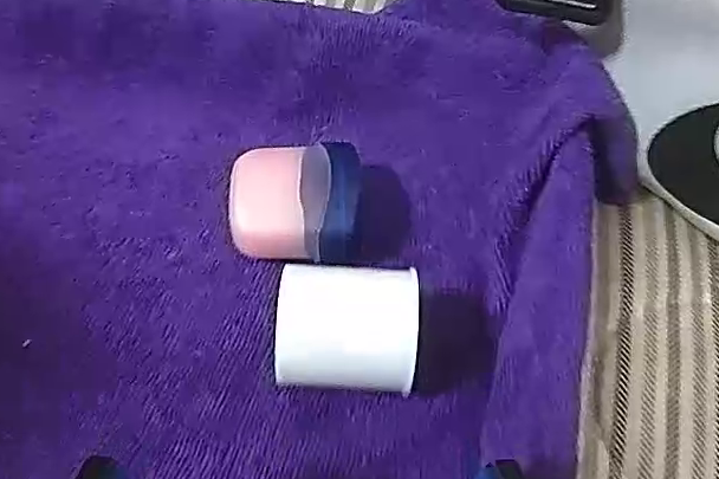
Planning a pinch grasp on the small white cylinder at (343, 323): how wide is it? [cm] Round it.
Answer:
3 centimetres.
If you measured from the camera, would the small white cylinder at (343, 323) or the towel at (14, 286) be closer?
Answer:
The small white cylinder.
